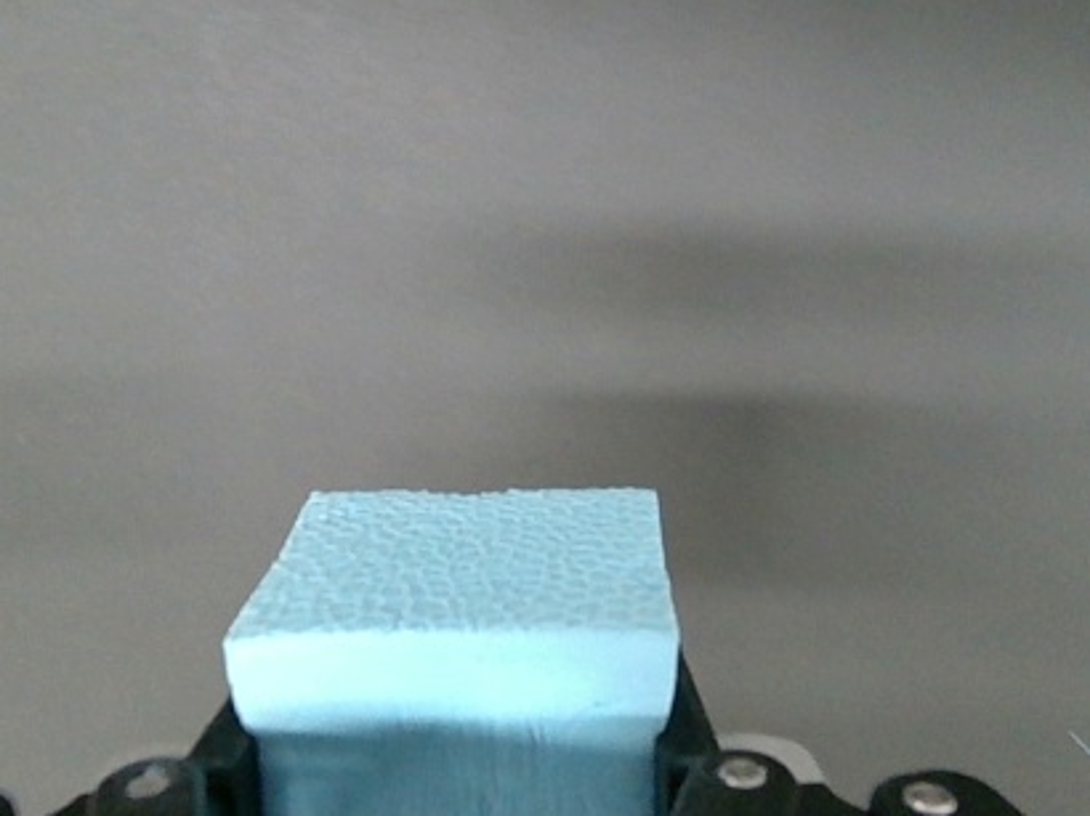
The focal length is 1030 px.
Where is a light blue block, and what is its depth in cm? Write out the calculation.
Location: (453, 663)
Opposite edges: (248, 728), (660, 728)
Size in pixels = 660 - 248 = 412 px
Real size ≈ 5.1 cm
Distance from the camera = focal length * real size / size in pixels = 1030 * 5.1 / 412 = 12.8 cm
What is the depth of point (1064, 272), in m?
0.365
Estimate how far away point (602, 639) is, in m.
0.123
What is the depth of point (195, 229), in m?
0.362
